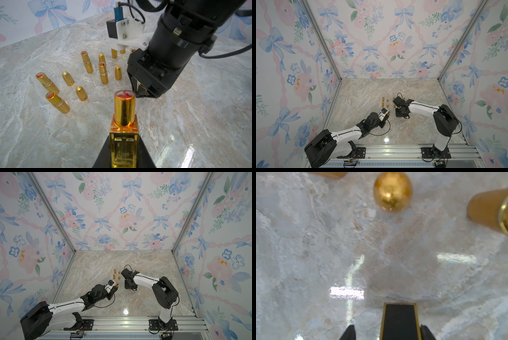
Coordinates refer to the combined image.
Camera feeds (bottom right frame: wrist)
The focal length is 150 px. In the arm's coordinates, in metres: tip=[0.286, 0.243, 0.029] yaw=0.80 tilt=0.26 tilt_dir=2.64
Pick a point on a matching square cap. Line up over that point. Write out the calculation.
Matching square cap: pixel (400, 327)
Where the gripper would land: (390, 333)
Offset right in the image ≈ 0.006 m
Offset up in the image ≈ 0.008 m
Image right, in the arm's axes = (cos(yaw), sin(yaw)) = (cos(0.80), sin(0.80)) = (0.697, 0.717)
Image up, in the arm's axes = (-sin(yaw), cos(yaw)) = (-0.717, 0.697)
Move = offset right × image right + offset up × image up = 0.006 × (0.697, 0.717) + 0.008 × (-0.717, 0.697) = (-0.002, 0.010) m
New position = tip + move = (0.286, 0.243) + (-0.002, 0.010) = (0.284, 0.253) m
Distance to move = √((-0.002)² + 0.010²) = 0.010 m
Lined up to begin with (within 0.02 m)? 0.010 < 0.02, so yes
